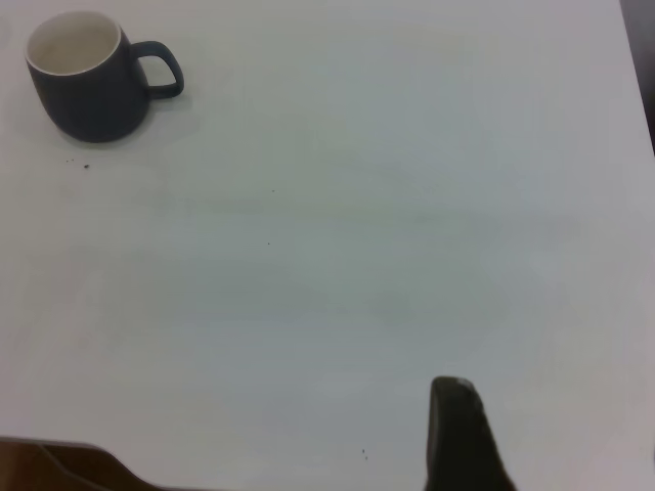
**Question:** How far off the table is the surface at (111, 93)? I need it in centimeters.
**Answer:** Its height is 5.7 cm.

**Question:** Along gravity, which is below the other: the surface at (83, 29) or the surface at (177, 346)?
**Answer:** The surface at (177, 346) is lower.

